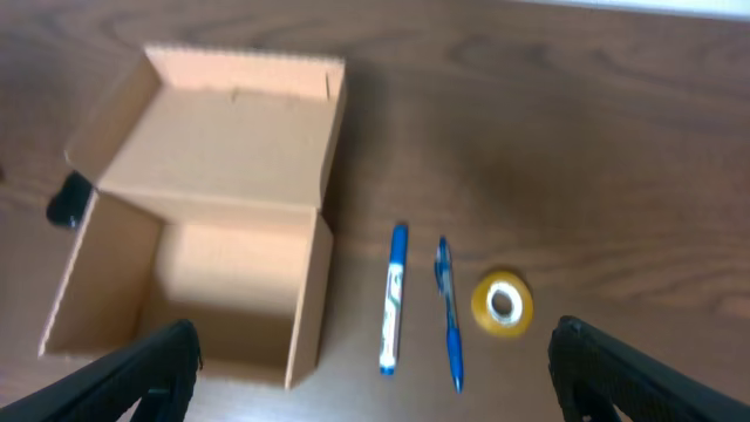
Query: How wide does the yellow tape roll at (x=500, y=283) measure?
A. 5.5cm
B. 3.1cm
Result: A
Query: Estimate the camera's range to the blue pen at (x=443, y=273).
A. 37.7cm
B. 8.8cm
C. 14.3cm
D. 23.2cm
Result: A
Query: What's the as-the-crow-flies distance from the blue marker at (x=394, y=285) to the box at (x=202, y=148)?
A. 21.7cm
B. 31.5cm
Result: A
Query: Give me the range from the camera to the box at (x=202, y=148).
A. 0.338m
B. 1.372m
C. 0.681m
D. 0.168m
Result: A
